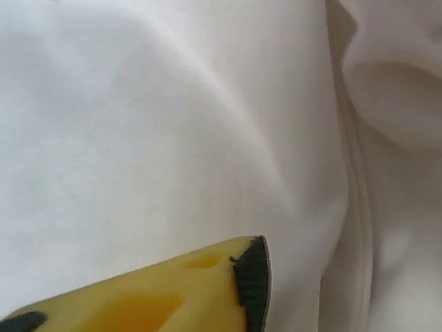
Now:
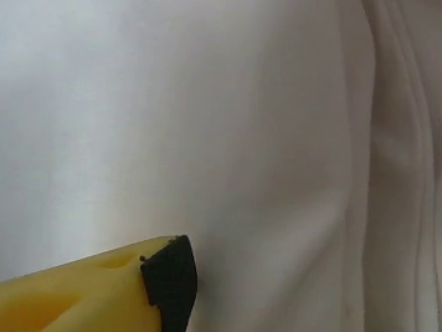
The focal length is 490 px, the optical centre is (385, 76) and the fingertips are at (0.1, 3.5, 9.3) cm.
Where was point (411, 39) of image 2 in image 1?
[370, 177]
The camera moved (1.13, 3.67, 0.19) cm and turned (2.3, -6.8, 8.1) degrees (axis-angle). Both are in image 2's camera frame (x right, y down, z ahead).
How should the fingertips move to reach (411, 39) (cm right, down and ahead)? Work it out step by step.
Match in image 1: (370, 177)
Lens distortion: small
Corrected for the turn = (370, 177) rotated by (-2.3, 6.8, -8.1) degrees = (444, 195)
Disparity in y = 195 - 39 = 156 px
Pixels from centre = 195 - 76 = 119 px
Depth = (focal length · move down - pixels from centre · move ahead) / disparity = (490 · 3.67 - 119 · 0.19) / 156 = (1798.3 - 22.61) / 156 = 1775.69 / 156 = 11.4 cm
Right of the camera = (x - centre x) · depth / focal length = (411 - 385) · 11.4 / 490 = 0.6 cm
Down from the camera = (y - centre y) · depth / focal length = (39 - 76) · 11.4 / 490 = -0.9 cm
Offset = (right, down, depth) - fingertips = (0.6, -0.9, 11.4) - (0.1, 3.5, 9.3) = (0.5, -4.4, 2.1) cm
Would closing now pinch that exact spot? no
